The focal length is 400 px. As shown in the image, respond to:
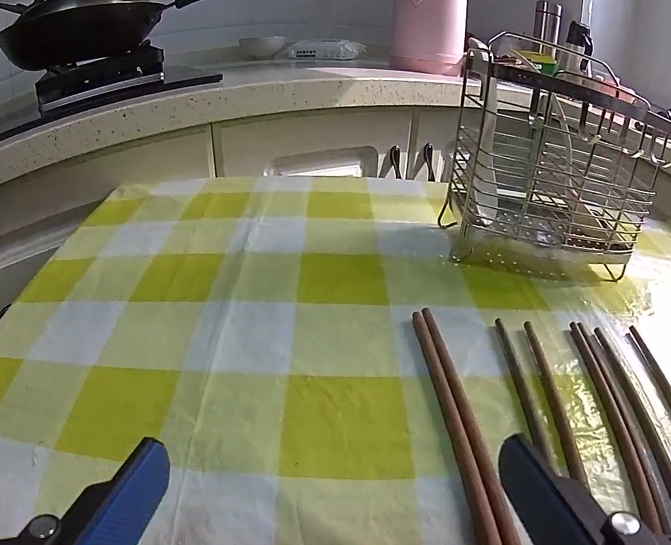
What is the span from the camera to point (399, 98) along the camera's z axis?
20.11 inches

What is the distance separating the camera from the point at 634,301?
0.862 feet

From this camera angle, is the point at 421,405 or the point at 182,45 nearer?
the point at 421,405

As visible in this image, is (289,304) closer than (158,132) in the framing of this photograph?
Yes

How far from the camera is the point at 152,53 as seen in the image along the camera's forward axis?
51.7cm

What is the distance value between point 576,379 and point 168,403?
0.720 ft

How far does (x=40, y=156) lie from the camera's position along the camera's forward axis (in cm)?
33.1

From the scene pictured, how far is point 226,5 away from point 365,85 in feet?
2.083

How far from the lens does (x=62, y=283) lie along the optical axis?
0.258m

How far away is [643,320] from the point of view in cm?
24.2

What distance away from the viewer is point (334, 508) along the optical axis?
136 mm

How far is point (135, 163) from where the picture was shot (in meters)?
0.409

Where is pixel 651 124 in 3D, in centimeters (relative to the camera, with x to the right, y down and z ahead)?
(21.0, -10.9, 19.6)

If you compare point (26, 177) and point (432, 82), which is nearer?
point (26, 177)

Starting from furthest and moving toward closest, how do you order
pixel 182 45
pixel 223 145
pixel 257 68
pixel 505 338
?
pixel 182 45
pixel 257 68
pixel 223 145
pixel 505 338

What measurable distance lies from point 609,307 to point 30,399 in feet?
1.277

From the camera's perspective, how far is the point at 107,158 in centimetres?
38.7

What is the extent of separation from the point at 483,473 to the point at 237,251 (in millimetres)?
222

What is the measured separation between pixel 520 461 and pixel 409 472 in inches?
2.64

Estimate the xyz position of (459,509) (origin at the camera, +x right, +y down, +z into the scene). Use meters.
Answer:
(0.050, 0.093, 0.134)

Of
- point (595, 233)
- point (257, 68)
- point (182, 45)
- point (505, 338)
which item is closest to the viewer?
point (505, 338)

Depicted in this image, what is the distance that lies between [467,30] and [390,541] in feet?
4.052

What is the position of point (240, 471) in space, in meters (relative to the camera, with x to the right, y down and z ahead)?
(-0.039, 0.081, 0.148)
